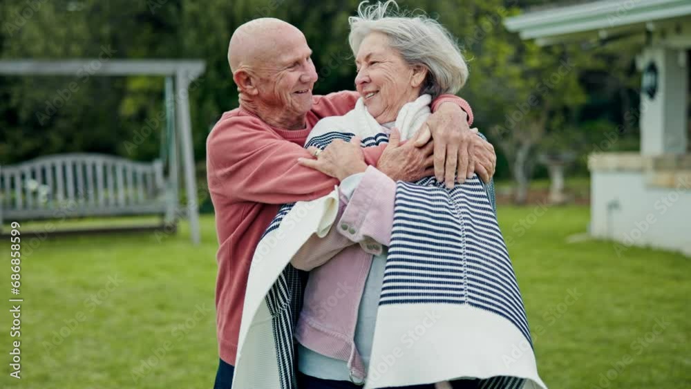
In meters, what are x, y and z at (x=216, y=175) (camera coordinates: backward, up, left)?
(-2.02, 0.05, 0.34)

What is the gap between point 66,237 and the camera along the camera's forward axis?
11.2m

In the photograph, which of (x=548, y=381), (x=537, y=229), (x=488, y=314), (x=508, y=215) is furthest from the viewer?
(x=508, y=215)

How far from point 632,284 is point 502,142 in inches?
405

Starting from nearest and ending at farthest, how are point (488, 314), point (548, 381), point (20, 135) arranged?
point (488, 314) → point (548, 381) → point (20, 135)

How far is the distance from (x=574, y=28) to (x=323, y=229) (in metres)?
8.81

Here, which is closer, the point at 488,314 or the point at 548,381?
the point at 488,314

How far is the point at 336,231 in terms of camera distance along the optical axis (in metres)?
1.83

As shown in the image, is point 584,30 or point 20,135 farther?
point 20,135

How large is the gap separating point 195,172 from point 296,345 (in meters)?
16.6

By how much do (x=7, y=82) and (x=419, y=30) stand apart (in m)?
20.1

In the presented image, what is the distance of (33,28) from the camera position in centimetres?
1880

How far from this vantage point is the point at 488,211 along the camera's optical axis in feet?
6.20

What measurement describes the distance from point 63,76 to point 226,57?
499 centimetres

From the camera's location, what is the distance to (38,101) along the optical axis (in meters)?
19.0

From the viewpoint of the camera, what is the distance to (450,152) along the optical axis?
185 centimetres

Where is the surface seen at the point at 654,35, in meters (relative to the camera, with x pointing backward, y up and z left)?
(-9.89, 2.08, -4.04)

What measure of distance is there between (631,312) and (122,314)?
405 centimetres

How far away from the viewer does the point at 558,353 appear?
4.84 metres

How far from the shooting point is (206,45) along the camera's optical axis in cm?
1702

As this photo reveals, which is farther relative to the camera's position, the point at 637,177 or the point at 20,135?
the point at 20,135

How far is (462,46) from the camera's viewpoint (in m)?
2.34

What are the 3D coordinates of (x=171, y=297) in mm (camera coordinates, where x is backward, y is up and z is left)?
(-6766, -920, 1560)
